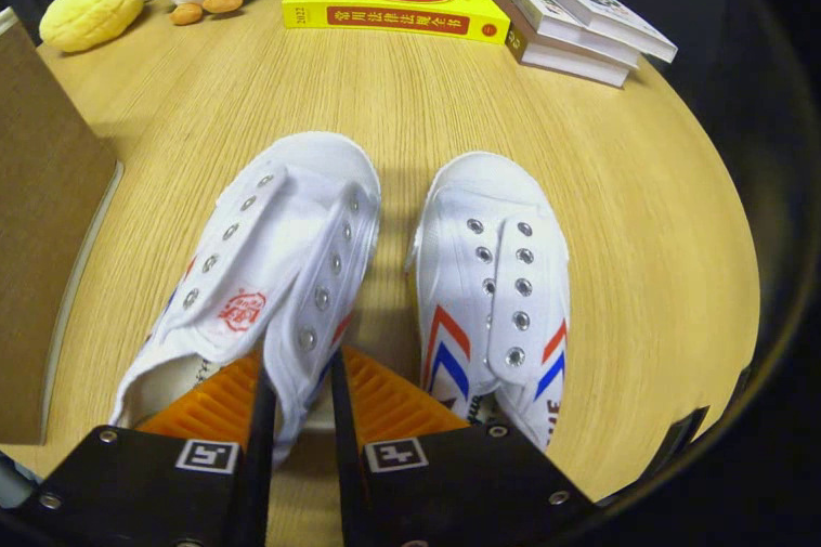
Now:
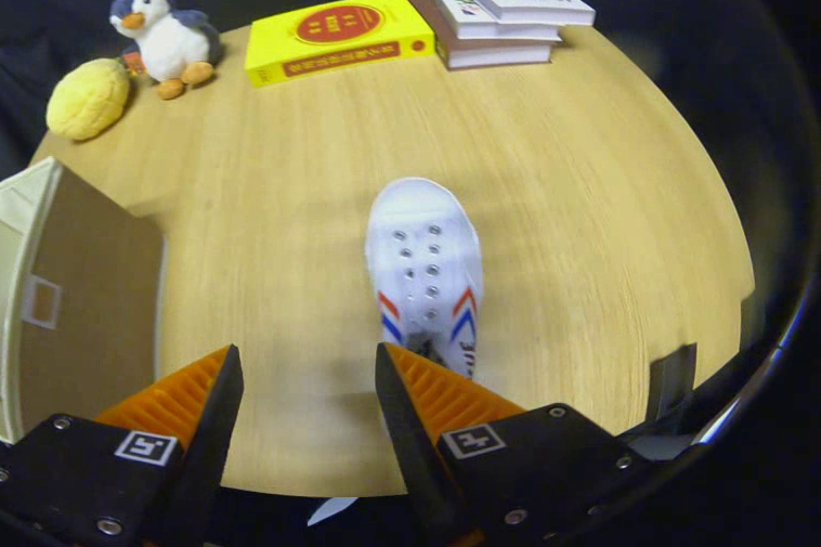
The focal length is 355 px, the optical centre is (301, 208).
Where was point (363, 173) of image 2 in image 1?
[412, 139]
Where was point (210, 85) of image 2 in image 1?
[233, 18]
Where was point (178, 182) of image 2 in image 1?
[159, 105]
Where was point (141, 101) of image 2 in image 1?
[149, 24]
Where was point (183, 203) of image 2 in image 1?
[156, 128]
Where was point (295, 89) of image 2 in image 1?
[335, 38]
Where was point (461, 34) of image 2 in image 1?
[542, 29]
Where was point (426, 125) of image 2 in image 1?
[494, 106]
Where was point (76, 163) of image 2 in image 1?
[52, 77]
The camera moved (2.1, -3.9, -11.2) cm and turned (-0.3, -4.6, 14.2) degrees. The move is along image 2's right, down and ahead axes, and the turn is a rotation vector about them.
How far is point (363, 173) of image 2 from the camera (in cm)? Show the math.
In image 1: (412, 139)
Lens distortion: too large to triangulate
Depth by eye ≈ 35.0 cm
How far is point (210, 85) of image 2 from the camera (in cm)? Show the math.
In image 1: (233, 18)
Lens distortion: too large to triangulate
Depth by eye ≈ 52.6 cm
